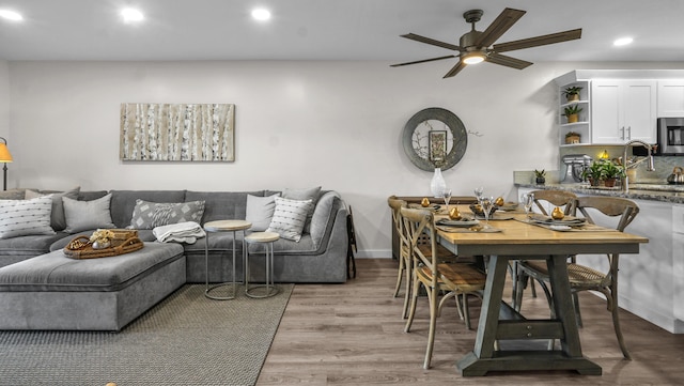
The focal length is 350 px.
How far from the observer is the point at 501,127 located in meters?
4.52

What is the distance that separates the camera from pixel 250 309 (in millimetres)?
2779

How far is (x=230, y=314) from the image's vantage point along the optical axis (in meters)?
2.67

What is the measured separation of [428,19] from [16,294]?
3.86 meters

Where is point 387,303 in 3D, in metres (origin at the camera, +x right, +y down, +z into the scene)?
(0.38, 0.91, 2.91)

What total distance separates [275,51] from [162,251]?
101 inches

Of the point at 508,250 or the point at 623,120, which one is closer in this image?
the point at 508,250

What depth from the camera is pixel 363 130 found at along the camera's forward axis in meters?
4.51

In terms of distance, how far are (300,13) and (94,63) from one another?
3.06 meters

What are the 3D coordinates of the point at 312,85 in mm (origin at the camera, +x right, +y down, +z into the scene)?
(-376, -1382, 4496)

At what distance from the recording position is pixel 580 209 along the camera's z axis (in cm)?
250

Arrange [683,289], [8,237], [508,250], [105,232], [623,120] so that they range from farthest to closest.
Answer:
[623,120]
[8,237]
[105,232]
[683,289]
[508,250]

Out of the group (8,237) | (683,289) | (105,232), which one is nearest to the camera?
(683,289)

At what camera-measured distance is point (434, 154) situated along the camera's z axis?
4.47 meters

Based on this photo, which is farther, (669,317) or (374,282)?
(374,282)

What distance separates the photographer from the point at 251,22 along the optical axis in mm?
3354

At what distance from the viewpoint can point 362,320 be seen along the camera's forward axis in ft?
8.44

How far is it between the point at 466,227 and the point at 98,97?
474 centimetres

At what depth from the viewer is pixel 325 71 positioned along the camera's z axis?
14.7 ft

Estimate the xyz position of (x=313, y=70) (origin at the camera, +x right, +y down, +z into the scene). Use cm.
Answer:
(-36, -157, 449)

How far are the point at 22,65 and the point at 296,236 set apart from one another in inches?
167

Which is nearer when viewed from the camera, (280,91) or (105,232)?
(105,232)

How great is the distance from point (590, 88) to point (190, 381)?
4.93 m
